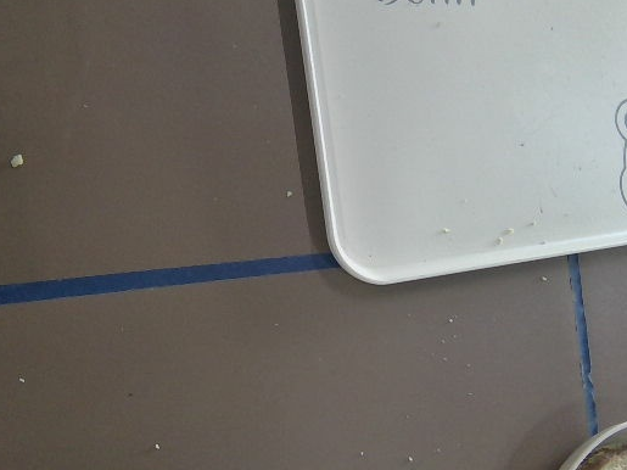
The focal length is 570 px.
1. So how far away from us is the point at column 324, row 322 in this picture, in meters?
0.34 meters
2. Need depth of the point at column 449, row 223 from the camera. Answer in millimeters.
374 millimeters
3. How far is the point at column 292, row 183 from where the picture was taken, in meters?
0.34 meters
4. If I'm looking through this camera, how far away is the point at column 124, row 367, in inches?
12 inches
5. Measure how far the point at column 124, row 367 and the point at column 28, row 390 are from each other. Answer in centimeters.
5 centimeters
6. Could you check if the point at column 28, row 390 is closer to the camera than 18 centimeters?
No
